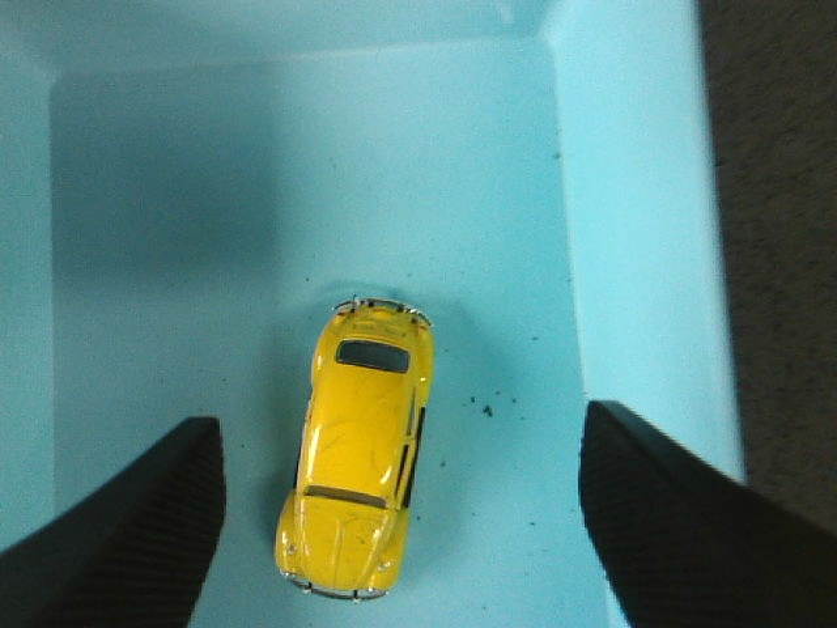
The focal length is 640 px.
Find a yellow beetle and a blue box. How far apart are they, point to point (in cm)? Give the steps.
Yellow beetle: at (356, 453), depth ~ 22.2 cm
Blue box: at (156, 196), depth ~ 27.3 cm
Difference in the image plane ~ 13.1 cm
Depth difference = 27.3 - 22.2 = 5.1 cm
Distance = sqrt(difference in the image plane**2 + depth difference**2) = sqrt(13.1**2 + 5.1**2) = 14.1 cm
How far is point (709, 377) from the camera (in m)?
0.184
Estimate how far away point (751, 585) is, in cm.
6.5
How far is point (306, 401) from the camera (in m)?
0.262
